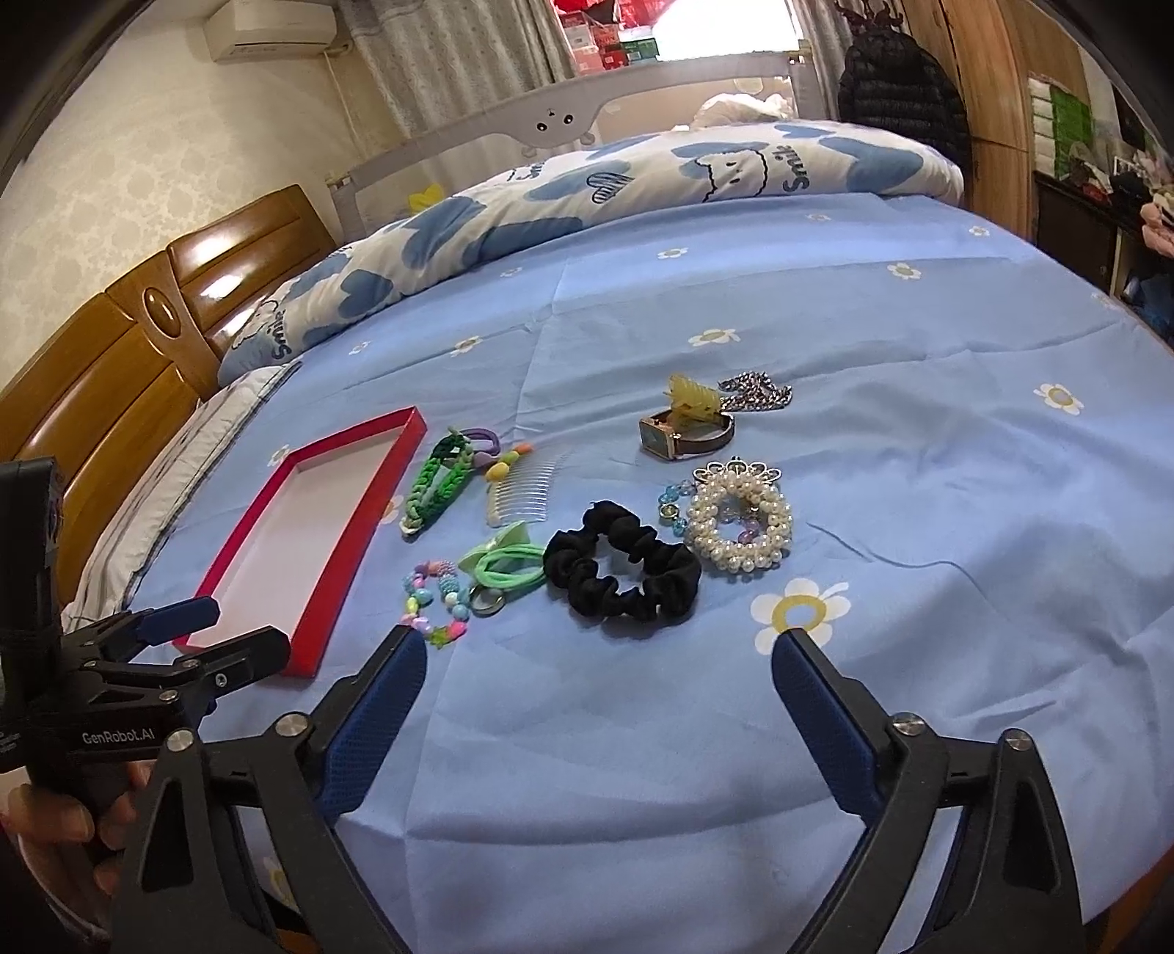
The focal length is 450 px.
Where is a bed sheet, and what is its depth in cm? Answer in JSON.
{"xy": [580, 787], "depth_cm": 15.8}
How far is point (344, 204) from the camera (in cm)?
137.2
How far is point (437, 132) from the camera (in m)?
1.188
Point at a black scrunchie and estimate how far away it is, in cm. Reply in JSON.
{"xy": [569, 561], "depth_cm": 23.8}
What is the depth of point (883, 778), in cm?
5.6
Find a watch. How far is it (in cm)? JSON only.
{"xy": [662, 439], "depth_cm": 30.0}
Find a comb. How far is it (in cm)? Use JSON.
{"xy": [519, 498], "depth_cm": 31.1}
